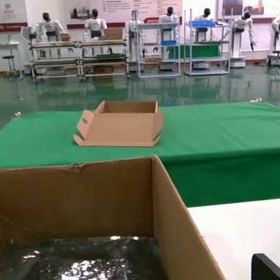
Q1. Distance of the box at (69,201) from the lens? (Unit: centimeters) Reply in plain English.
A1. The z-distance from the camera to the box at (69,201) is 44 centimeters.

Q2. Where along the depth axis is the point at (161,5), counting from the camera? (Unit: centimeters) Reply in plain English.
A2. The z-distance from the camera to the point at (161,5) is 740 centimeters.

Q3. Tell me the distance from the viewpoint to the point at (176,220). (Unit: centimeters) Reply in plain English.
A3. The estimated depth of the point at (176,220) from the camera is 33 centimeters.

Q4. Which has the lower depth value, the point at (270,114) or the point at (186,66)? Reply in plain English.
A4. Measured from the camera, the closer of the point at (270,114) and the point at (186,66) is the point at (270,114).

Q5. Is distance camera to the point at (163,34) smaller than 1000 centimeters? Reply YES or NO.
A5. YES

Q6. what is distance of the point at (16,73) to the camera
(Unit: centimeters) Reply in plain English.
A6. Along the camera's viewing axis, the point at (16,73) is 695 centimeters out.

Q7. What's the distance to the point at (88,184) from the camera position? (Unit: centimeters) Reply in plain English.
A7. The point at (88,184) is at a depth of 43 centimeters.

